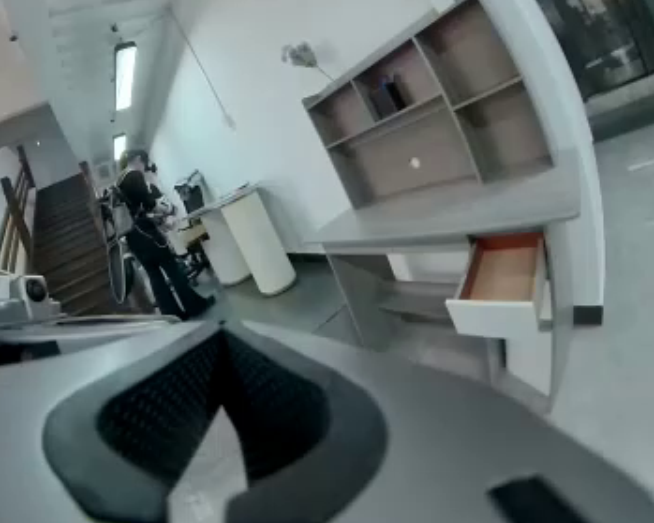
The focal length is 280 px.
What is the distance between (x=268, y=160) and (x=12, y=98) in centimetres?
535.0

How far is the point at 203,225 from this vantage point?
1.947 metres

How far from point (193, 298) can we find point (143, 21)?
213.0cm

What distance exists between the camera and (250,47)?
1.178 metres

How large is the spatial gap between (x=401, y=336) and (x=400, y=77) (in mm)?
976

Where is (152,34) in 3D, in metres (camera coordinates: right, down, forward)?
(-1.289, -1.814, 1.491)

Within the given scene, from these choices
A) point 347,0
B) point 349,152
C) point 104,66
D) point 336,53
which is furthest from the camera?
point 104,66

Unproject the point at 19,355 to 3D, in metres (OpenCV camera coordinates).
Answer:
(-0.131, 0.056, 0.082)

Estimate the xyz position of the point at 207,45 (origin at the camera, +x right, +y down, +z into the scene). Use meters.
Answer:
(-0.690, -1.387, 1.369)

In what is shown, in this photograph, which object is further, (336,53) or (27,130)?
(27,130)

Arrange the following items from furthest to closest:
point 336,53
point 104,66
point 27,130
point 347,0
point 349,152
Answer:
point 27,130
point 104,66
point 349,152
point 336,53
point 347,0

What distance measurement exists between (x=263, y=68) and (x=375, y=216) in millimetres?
963

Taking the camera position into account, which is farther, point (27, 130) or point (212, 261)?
point (27, 130)

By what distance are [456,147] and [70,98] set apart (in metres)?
2.789

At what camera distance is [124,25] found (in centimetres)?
120.4

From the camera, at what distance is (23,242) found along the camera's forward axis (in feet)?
7.293

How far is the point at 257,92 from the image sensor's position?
4.455ft

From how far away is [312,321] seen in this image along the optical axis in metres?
1.305

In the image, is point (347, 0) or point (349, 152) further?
point (349, 152)

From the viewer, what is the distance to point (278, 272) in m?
1.669

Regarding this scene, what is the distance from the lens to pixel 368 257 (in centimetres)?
119.4

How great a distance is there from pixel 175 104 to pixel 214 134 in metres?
0.723

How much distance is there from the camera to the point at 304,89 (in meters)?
1.153
